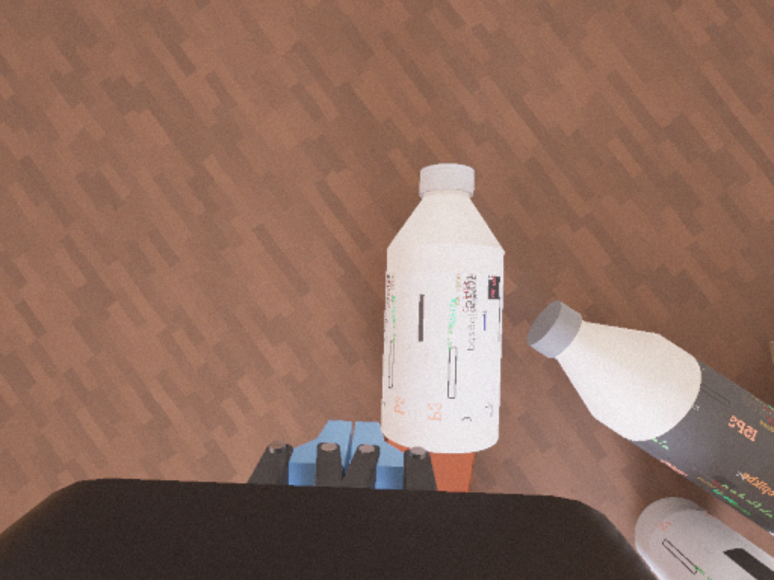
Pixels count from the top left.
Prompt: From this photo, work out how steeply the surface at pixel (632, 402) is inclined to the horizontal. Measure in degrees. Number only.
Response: 35

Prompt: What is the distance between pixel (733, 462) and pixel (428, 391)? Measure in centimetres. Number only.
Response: 15

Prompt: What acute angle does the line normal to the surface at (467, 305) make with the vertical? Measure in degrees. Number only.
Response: 17

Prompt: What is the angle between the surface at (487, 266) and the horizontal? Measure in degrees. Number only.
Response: 37

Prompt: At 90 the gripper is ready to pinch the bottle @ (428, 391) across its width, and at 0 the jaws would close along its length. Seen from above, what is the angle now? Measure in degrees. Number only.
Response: 89

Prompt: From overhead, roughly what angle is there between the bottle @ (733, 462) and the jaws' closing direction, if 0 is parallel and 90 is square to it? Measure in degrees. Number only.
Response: 31

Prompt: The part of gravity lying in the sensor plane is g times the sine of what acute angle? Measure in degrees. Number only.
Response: 2

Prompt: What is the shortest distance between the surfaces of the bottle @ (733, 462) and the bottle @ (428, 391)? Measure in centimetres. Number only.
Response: 2

